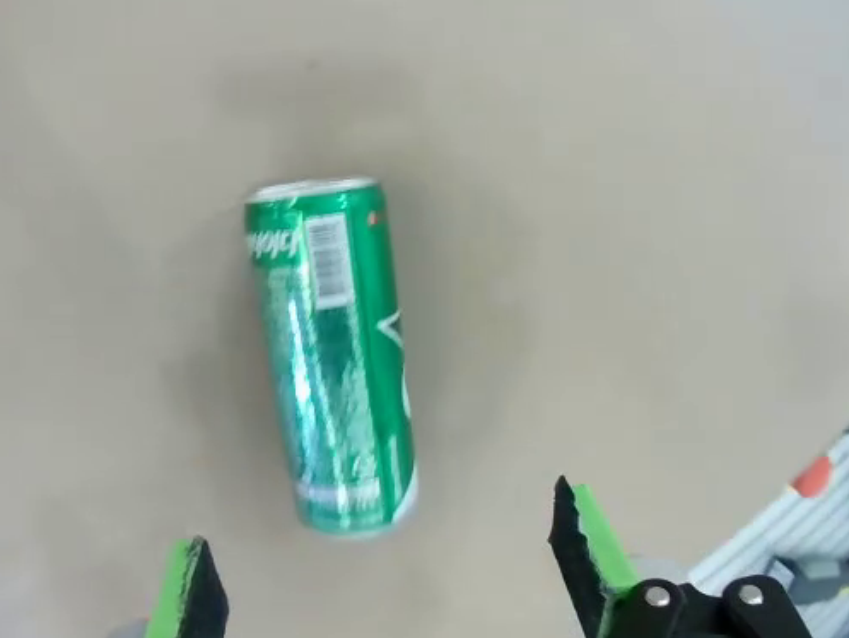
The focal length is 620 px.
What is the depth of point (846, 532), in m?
0.504
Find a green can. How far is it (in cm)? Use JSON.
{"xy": [328, 358], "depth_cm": 21.0}
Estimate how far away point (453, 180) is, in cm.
24.8
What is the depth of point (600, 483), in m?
0.296
